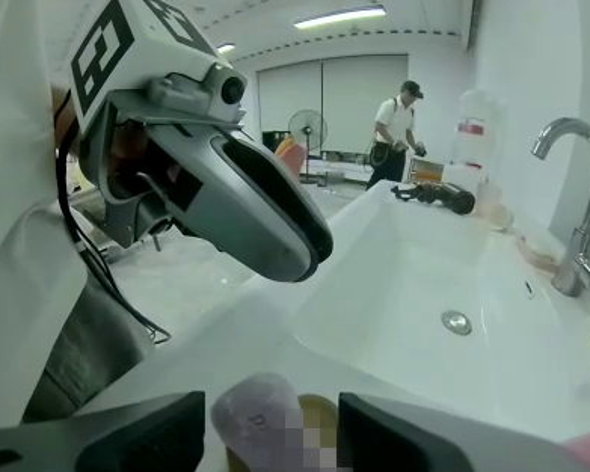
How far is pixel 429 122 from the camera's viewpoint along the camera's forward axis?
11.569 ft

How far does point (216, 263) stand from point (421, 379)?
1804 mm

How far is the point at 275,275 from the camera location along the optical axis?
0.114m

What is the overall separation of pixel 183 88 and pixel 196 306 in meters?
1.487

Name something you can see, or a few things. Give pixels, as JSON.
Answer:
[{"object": "counter", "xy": [218, 335]}]

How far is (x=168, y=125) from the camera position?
104mm

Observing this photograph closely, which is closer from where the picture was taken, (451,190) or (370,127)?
(451,190)

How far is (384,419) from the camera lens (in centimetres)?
5.9

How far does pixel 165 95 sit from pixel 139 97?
0.55 inches

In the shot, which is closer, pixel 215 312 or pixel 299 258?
pixel 299 258

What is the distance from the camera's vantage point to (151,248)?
207.4 centimetres

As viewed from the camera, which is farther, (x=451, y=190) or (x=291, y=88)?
(x=291, y=88)

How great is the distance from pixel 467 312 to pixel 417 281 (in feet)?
0.444

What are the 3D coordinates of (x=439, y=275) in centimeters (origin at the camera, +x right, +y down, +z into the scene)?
(37.9, 8.9, 54.9)

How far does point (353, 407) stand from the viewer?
0.233 ft

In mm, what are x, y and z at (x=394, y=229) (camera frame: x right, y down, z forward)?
(304, -24, 688)

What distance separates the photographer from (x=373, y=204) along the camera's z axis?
63.3 cm

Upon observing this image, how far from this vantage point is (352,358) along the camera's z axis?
1.036 ft
